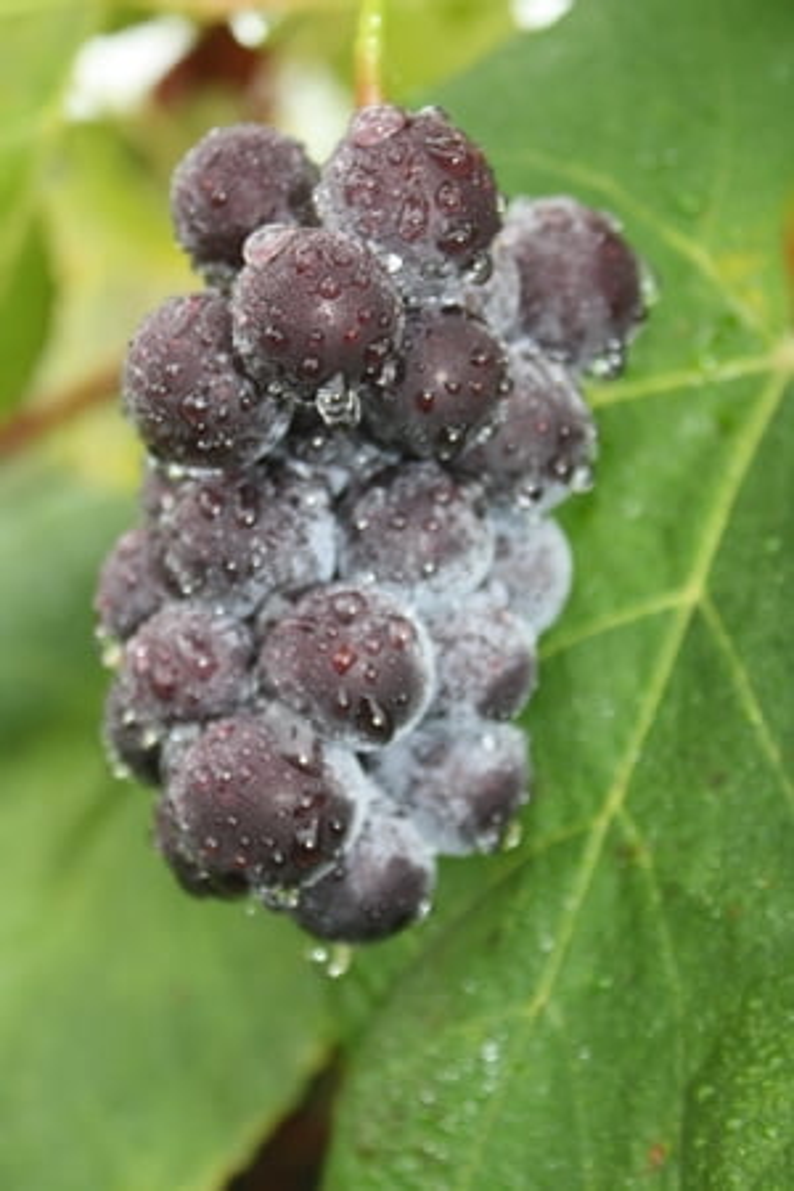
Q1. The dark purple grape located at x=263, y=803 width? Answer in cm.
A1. I'd say 1.8cm.

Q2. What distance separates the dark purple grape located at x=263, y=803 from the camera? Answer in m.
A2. Its depth is about 0.275m.

